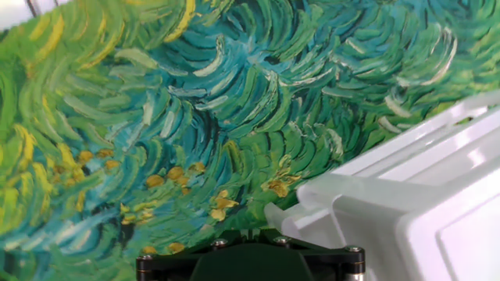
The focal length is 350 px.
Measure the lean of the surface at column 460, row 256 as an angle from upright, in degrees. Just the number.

86

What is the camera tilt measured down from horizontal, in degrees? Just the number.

82

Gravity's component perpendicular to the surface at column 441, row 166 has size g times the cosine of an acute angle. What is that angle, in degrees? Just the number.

68

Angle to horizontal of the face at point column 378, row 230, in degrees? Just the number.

86

